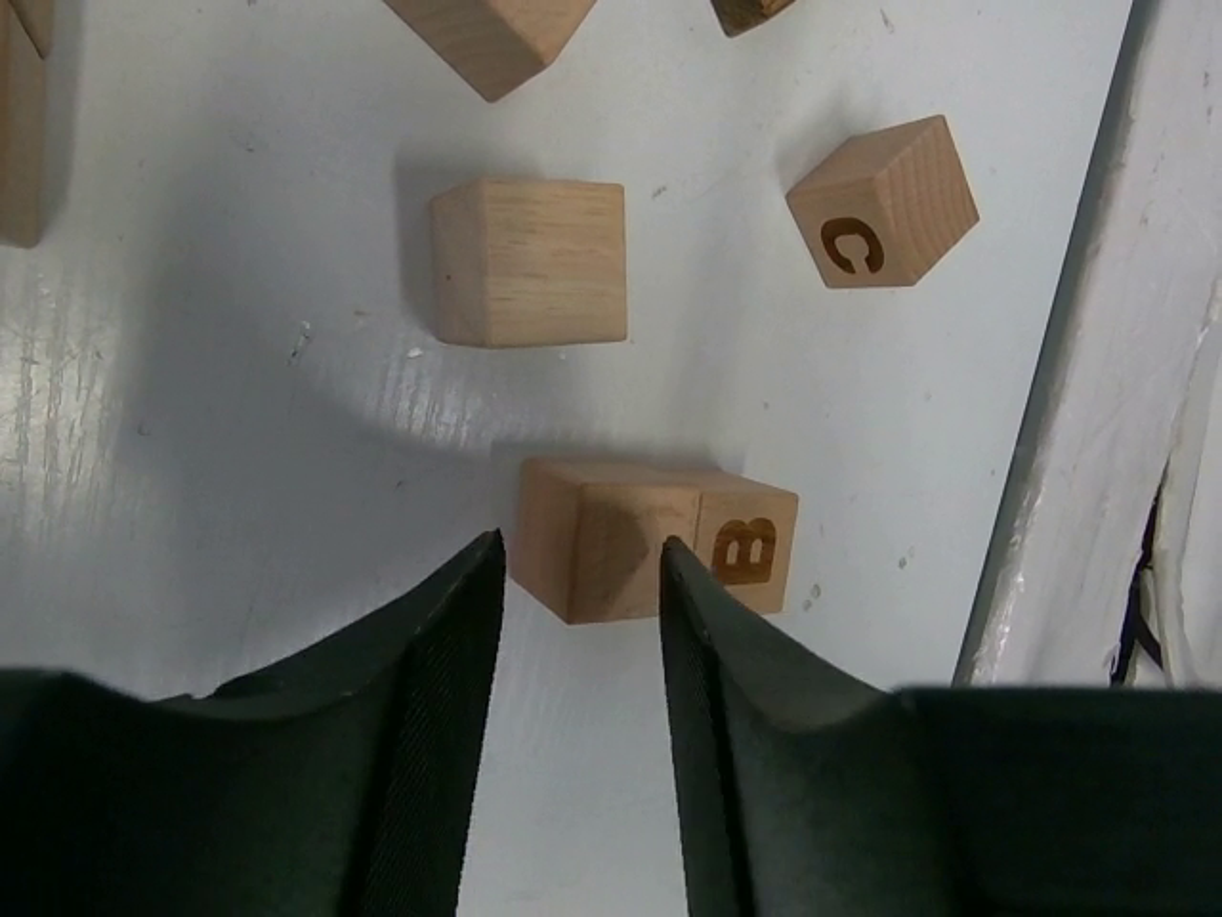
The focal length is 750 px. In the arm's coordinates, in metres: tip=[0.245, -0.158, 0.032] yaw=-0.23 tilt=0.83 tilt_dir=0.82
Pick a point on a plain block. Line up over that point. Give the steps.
Plain block: at (499, 42)
Going straight down, the gripper lands at: (576, 550)
Error right in the image ~ -0.013 m
Error up in the image ~ 0.094 m
Image right, in the arm's axes = (cos(yaw), sin(yaw)) = (cos(-0.23), sin(-0.23)) = (0.974, -0.228)
Image up, in the arm's axes = (-sin(yaw), cos(yaw)) = (0.228, 0.974)
Move = error right * image right + error up * image up = -0.013 * (0.974, -0.228) + 0.094 * (0.228, 0.974) = (0.009, 0.095) m
Goal = tip + move = (0.245, -0.158) + (0.009, 0.095) = (0.254, -0.063) m
Length of the move = sqrt(0.009**2 + 0.095**2) = 0.095 m
Lined up before the move (within 0.02 m)? 0.095 >= 0.02, so no
